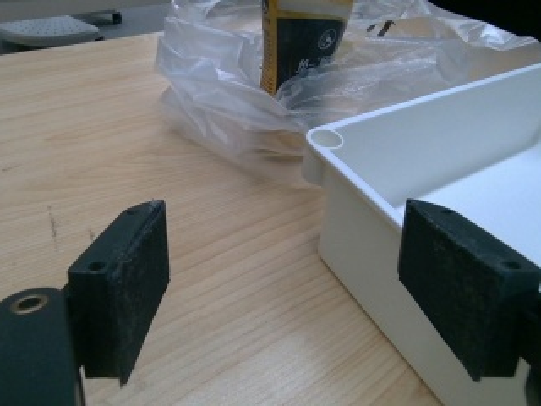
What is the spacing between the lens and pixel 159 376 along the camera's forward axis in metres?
0.175

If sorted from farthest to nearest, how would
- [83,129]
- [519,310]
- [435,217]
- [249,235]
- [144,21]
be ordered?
[144,21]
[83,129]
[249,235]
[435,217]
[519,310]

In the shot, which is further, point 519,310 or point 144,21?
point 144,21

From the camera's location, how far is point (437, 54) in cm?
23.0

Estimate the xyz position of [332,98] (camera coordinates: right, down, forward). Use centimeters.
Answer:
(3.4, -5.7, 20.5)

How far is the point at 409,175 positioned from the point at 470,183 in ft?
0.245

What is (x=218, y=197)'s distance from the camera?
0.263 metres

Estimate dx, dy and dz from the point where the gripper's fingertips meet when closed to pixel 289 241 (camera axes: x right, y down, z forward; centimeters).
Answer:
(1.0, 1.7, 12.8)

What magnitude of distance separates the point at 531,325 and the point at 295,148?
0.586ft

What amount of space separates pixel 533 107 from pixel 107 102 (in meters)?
0.367

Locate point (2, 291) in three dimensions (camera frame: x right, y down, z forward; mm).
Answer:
(-150, 50, 194)

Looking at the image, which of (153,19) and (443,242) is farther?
(153,19)

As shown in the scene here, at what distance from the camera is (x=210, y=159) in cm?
29.1

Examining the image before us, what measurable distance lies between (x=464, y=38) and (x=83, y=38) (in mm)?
1705

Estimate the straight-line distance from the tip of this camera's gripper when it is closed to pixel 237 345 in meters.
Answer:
0.103

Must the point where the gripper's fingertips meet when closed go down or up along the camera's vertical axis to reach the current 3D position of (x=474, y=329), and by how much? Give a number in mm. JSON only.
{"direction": "down", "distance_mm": 18}

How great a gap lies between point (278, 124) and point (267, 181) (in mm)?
85

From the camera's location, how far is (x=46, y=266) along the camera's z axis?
8.19 inches

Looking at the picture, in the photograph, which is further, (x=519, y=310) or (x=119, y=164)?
(x=119, y=164)

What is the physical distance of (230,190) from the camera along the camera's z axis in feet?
0.886

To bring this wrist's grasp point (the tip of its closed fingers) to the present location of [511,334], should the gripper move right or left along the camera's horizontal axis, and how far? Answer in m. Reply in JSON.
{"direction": "right", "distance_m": 0.043}

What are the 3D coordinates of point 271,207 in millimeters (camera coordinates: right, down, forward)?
(0, 3, 263)

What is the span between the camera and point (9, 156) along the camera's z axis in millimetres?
269

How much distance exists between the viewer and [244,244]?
0.776 ft

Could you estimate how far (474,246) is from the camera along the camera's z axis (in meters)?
0.079

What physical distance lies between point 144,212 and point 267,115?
12.6 cm

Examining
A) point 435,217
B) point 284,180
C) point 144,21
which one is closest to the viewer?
point 435,217
